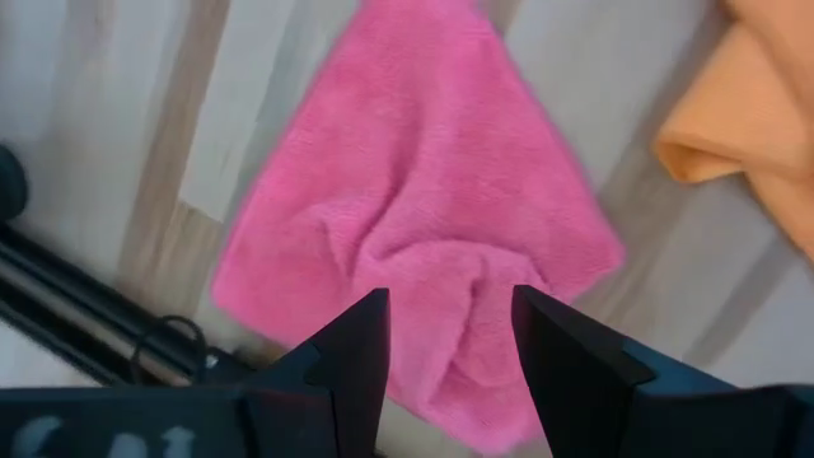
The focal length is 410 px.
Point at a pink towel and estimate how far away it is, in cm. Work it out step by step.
Location: (420, 197)
Opposite edges: (290, 126), (588, 287)
Apparent size = √((588 − 290)² + (287 − 126)²) = 339 px
True size ≈ 21.0 cm
Distance from the camera = focal length × true size / apparent size = 410 × 21.0 / 339 = 25.4 cm
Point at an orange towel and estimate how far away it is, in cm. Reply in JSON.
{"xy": [739, 126], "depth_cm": 19.4}
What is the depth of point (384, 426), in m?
0.306
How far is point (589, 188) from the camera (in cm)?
23.7
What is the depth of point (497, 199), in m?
0.246
